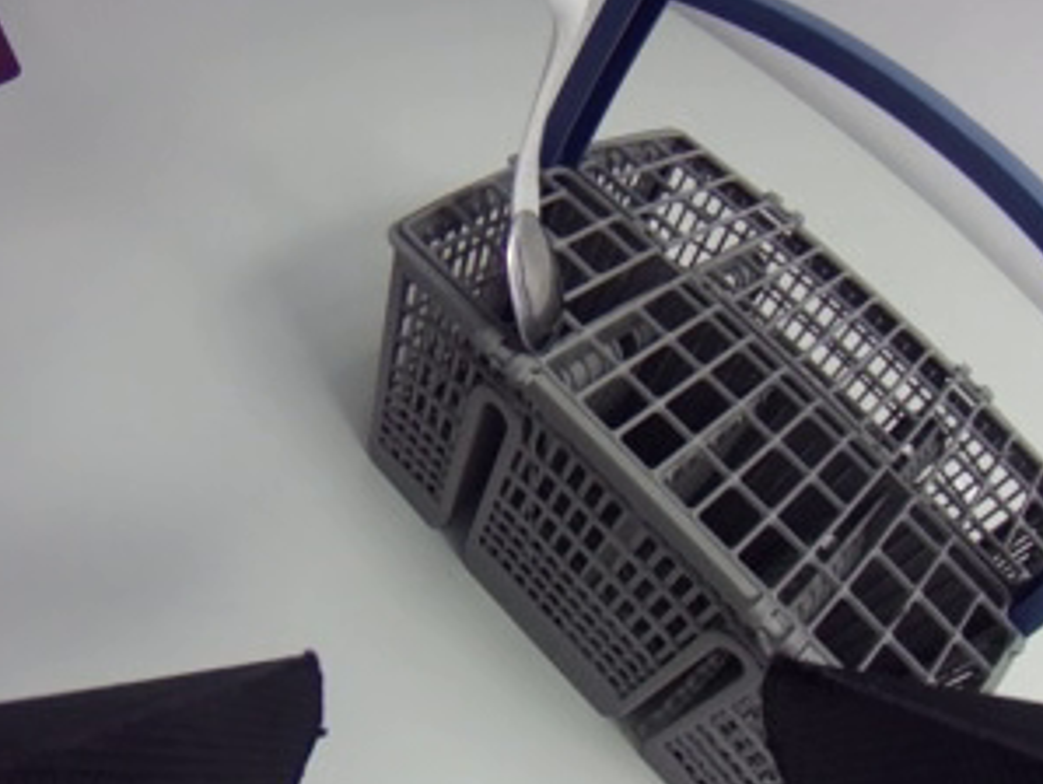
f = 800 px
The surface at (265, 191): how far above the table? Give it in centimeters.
It's 0.0 centimetres up.
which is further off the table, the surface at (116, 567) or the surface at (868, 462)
It's the surface at (868, 462).
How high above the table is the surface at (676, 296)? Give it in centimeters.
Its height is 12.0 centimetres.
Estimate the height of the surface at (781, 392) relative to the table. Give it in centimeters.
Its height is 12.1 centimetres.
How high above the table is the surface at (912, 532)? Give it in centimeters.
It's 12.1 centimetres up.
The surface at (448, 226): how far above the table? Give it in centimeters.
It's 11.4 centimetres up.
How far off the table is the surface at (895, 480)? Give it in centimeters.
It's 12.1 centimetres up.
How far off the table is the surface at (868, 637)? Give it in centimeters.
It's 11.6 centimetres up.
